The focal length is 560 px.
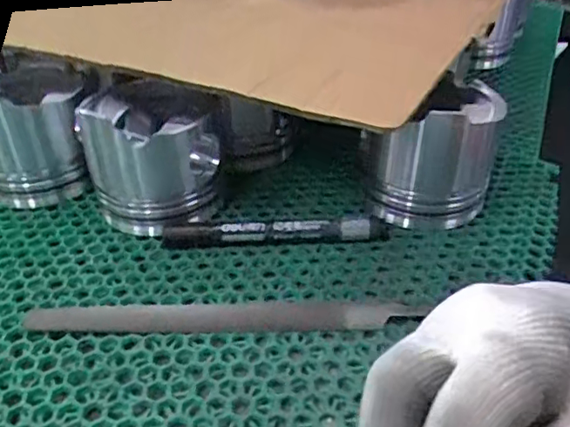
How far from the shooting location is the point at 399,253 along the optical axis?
1.202ft

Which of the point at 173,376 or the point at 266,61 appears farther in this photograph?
the point at 266,61

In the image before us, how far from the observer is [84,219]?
1.289ft

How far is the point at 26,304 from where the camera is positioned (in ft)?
1.079

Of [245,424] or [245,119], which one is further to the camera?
[245,119]

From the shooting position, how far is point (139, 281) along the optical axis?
34.5 cm

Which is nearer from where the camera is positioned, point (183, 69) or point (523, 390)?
point (523, 390)

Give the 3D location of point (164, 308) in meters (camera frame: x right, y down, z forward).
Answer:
(-0.069, 0.054, 0.320)

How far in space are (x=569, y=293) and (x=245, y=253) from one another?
0.208 meters

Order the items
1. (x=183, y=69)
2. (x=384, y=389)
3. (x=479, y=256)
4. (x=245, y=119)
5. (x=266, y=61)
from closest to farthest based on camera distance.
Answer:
(x=384, y=389)
(x=479, y=256)
(x=245, y=119)
(x=266, y=61)
(x=183, y=69)

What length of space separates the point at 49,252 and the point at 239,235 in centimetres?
12.5

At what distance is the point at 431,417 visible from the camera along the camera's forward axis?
0.514ft

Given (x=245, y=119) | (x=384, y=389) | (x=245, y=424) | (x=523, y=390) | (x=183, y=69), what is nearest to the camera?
(x=523, y=390)

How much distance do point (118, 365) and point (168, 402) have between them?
0.036 meters

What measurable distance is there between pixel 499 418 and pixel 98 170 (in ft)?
0.940

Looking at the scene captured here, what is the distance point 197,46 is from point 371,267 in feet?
1.314

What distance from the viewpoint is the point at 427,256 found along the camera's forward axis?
0.364 metres

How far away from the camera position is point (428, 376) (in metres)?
0.173

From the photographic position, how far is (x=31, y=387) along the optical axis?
11.20 inches

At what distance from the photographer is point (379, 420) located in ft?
0.569

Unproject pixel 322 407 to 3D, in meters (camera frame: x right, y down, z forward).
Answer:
(0.019, 0.096, 0.278)

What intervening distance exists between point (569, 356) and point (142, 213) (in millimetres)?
279

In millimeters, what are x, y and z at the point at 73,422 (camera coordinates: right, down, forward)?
(-101, 100, 269)
